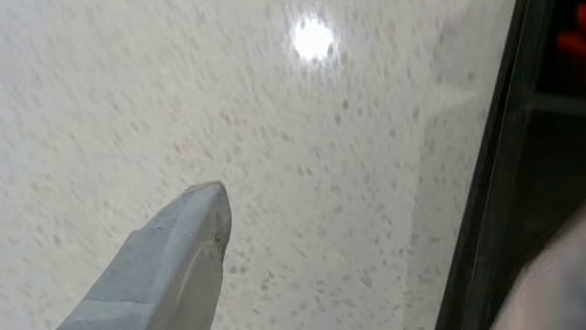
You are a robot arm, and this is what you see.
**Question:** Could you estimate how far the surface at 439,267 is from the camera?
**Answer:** Roughly 25.7 centimetres

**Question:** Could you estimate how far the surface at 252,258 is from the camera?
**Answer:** Roughly 29.1 centimetres

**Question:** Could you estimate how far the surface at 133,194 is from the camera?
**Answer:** Roughly 32.3 centimetres

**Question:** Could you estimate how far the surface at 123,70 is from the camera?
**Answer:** Roughly 33.7 centimetres

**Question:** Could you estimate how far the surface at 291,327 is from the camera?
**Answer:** Roughly 27.8 centimetres

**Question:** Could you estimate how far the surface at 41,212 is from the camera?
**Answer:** Roughly 34.3 centimetres

